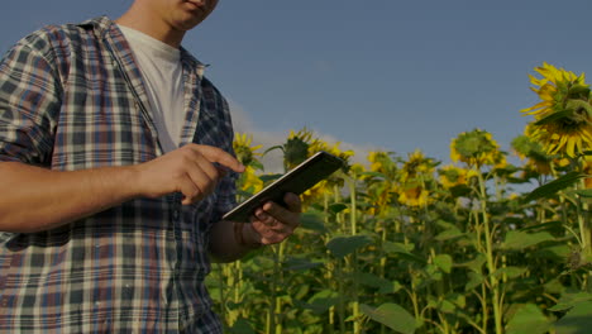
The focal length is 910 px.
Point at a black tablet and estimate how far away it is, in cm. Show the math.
Location: (289, 185)
Opposite edges: (224, 219), (339, 158)
Apparent size = √((339 - 224)² + (219 - 158)²) = 130 px
Actual size ≈ 22.9 cm
Distance from the camera = focal length × actual size / apparent size = 910 × 22.9 / 130 = 160.3 cm
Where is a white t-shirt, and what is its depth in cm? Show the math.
Location: (161, 84)
Opposite edges: (146, 34), (177, 147)
Apparent size = √((177 - 146)² + (147 - 34)²) = 117 px
Actual size ≈ 22.9 cm
Distance from the camera = focal length × actual size / apparent size = 910 × 22.9 / 117 = 178.1 cm
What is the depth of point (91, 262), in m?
1.559
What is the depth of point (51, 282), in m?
1.535
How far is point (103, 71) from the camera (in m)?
1.676
